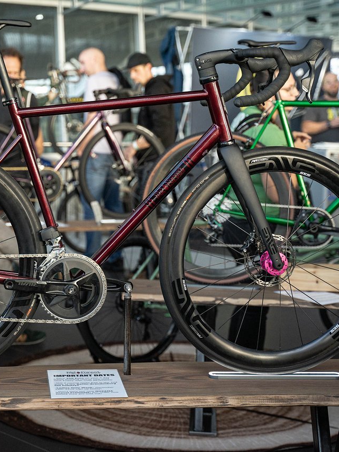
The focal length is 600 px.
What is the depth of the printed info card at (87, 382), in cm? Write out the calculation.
Edges: (48, 384), (122, 383)
Physical size ≈ 21.4 cm
Size in pixels = √((122 − 48)² + (384 − 383)²) = 74 px
Depth = focal length × physical size ÷ size in pixels = 600 × 21.4 ÷ 74 = 173.5 cm
